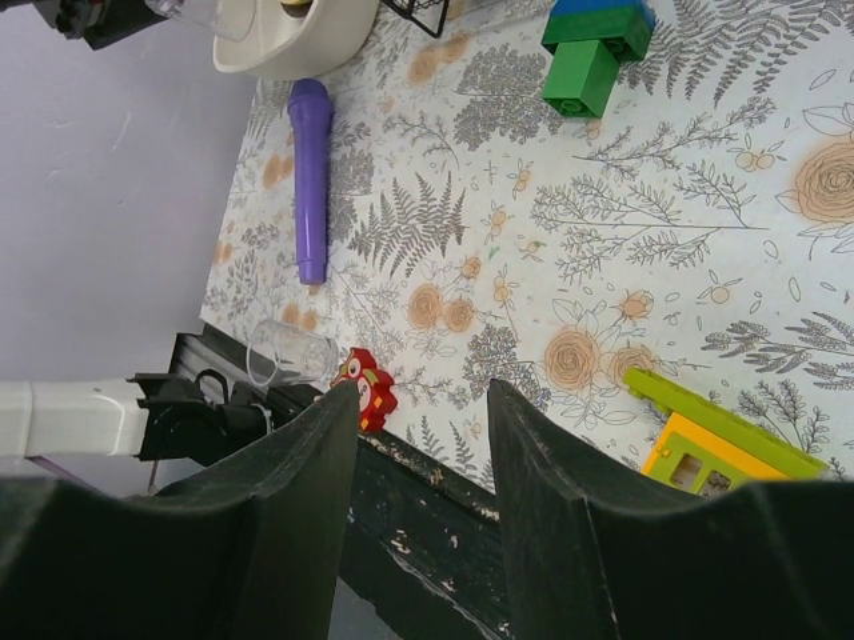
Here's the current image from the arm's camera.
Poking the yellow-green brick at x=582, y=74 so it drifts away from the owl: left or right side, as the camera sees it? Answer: Left
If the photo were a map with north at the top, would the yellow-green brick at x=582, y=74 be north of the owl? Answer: Yes
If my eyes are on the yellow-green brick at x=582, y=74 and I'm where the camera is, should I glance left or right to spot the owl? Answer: Left
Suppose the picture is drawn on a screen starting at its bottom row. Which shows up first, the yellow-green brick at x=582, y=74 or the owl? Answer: The owl
